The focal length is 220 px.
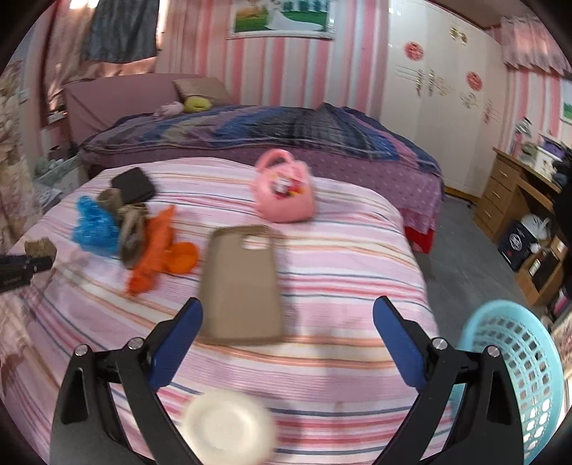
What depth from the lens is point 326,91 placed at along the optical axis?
7.132 ft

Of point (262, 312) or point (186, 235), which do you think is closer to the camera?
point (262, 312)

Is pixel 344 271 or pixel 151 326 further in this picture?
pixel 344 271

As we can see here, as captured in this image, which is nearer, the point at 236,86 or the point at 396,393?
the point at 396,393

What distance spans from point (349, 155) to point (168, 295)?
737 millimetres

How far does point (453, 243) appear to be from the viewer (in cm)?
116.8

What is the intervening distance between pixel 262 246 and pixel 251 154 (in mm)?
646

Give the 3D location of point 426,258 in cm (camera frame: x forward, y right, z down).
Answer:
(103.1, 76.8, 12.7)

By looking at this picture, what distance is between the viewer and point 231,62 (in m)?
2.09

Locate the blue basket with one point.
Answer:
(515,372)

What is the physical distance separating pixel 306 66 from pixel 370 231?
2.64m

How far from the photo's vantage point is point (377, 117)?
1982 millimetres

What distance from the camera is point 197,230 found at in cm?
26.1

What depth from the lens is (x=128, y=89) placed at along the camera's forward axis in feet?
3.98

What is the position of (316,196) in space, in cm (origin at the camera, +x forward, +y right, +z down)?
(34.0, 4.7, -5.9)

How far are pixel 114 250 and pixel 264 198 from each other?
0.636ft

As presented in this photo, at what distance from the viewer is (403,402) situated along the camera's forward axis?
0.351 ft

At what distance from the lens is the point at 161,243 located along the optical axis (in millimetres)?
196
